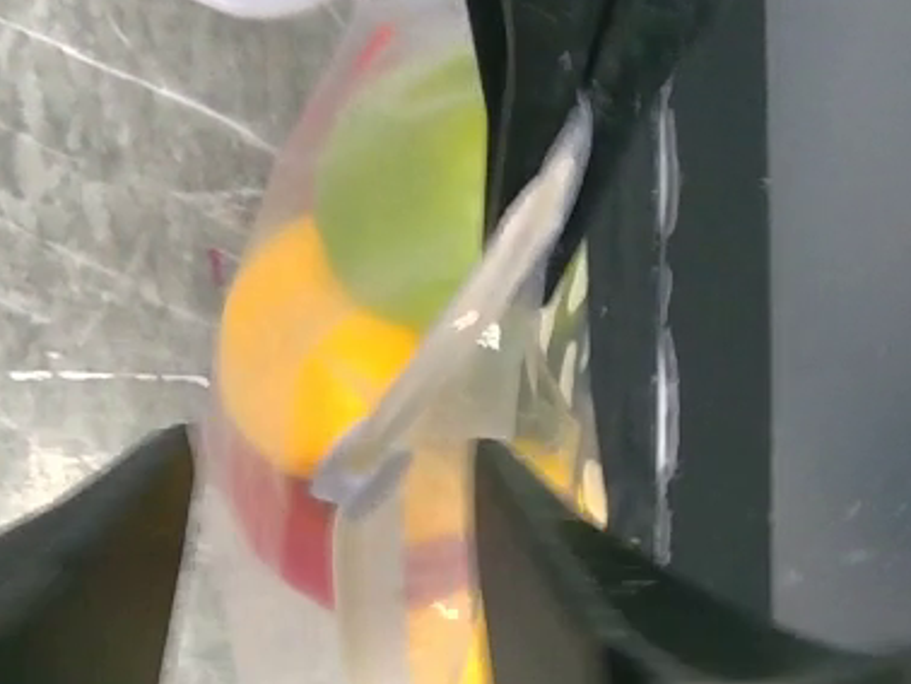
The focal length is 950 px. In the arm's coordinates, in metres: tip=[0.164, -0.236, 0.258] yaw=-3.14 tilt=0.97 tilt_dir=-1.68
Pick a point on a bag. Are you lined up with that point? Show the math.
Bag: pixel (384, 345)
Where the gripper would land if lowered straight down: (330, 457)
Error right in the image ≈ 0.021 m
Error up in the image ≈ 0.024 m
Image right, in the arm's axes = (cos(yaw), sin(yaw)) = (cos(-3.14), sin(-3.14)) = (-1.000, -0.002)
Image up, in the arm's axes = (-sin(yaw), cos(yaw)) = (0.002, -1.000)
Move = error right × image right + error up × image up = 0.021 × (-1.000, -0.002) + 0.024 × (0.002, -1.000) = (-0.021, -0.024) m
Goal = tip + move = (0.164, -0.236) + (-0.021, -0.024) = (0.143, -0.260) m
Length of the move = √((-0.021)² + (-0.024)²) = 0.032 m
Lined up (within 0.02 m)? 0.032 ≥ 0.02, so no
